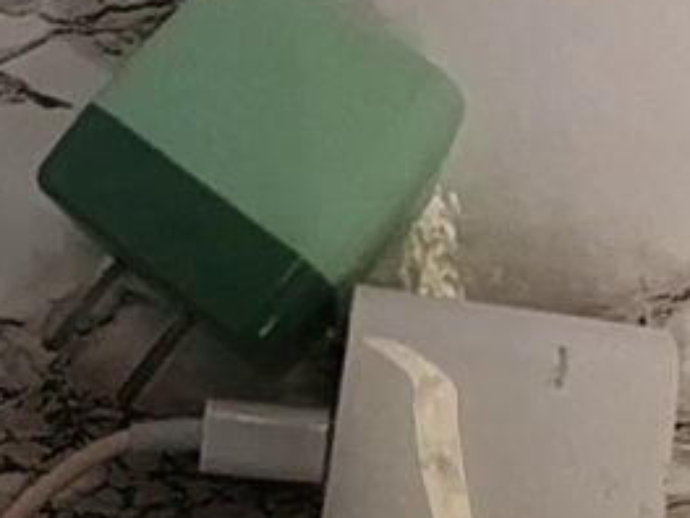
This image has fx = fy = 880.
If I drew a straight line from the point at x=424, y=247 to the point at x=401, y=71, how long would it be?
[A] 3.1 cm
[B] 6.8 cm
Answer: [A] 3.1 cm
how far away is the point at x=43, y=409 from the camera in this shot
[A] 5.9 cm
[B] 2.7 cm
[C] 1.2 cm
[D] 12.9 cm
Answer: [D] 12.9 cm
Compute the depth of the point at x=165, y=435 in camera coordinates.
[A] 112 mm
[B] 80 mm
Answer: [A] 112 mm
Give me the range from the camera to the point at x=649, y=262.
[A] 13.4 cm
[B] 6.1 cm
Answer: [A] 13.4 cm
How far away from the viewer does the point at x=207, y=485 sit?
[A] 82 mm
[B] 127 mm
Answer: [B] 127 mm
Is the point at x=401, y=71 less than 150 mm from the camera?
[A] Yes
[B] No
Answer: [A] Yes
